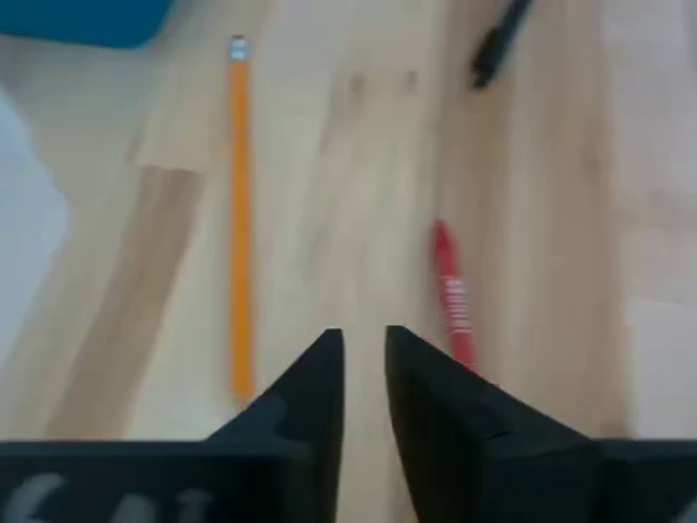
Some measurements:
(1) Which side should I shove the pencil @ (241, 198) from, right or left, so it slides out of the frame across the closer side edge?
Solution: right
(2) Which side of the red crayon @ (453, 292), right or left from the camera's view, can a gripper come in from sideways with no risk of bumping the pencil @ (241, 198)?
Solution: right
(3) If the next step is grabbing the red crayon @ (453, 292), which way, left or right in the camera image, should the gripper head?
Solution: right
